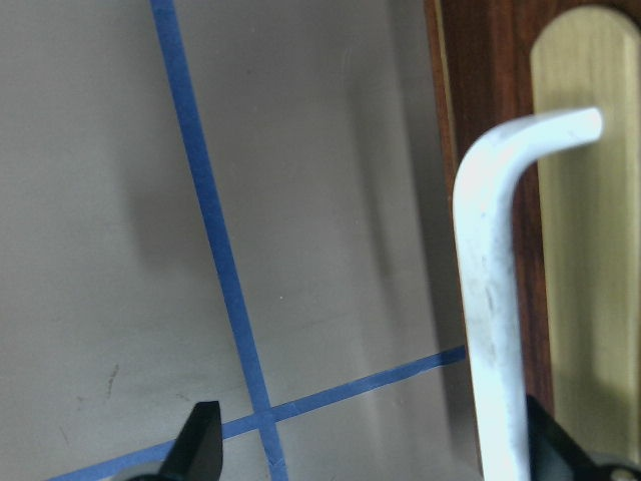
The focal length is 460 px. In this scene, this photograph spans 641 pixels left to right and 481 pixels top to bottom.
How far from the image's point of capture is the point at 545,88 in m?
0.139

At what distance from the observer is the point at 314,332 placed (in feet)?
0.879

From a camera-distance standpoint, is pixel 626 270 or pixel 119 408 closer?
pixel 626 270

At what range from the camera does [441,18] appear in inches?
9.12

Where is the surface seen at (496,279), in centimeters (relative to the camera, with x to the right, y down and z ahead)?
(4.5, 0.9, 12.0)

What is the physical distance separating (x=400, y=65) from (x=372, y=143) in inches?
1.71

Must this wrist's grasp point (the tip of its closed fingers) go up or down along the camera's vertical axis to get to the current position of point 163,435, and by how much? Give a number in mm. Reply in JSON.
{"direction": "down", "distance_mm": 49}

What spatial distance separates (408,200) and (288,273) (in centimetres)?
8.0

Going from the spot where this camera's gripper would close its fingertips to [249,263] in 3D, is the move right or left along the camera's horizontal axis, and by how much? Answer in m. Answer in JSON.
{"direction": "left", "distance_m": 0.052}

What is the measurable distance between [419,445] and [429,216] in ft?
0.503

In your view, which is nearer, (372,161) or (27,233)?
(27,233)

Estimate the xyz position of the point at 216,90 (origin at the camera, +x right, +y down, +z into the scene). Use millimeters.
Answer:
(-52, -74, 225)

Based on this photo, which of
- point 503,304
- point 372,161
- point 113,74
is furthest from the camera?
point 372,161

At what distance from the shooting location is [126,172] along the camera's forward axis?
0.222 m

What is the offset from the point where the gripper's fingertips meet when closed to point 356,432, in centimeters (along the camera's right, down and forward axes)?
(0.8, 6.2, 13.1)

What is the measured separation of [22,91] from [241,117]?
3.77 inches

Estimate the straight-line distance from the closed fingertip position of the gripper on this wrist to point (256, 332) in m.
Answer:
0.110

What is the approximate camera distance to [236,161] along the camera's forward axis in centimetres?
23.5

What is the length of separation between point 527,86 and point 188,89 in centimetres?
14.9

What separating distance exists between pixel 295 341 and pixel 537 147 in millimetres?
182

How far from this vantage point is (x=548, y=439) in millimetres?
117

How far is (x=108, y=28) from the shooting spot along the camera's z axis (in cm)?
20.7

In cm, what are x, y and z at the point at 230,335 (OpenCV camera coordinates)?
(-5.1, 5.1, 25.4)

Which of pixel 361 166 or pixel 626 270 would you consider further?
pixel 361 166

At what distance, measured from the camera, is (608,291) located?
129 millimetres

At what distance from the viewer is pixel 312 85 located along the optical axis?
0.238 m

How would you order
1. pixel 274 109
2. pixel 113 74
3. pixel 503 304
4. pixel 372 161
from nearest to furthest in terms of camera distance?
pixel 503 304 → pixel 113 74 → pixel 274 109 → pixel 372 161
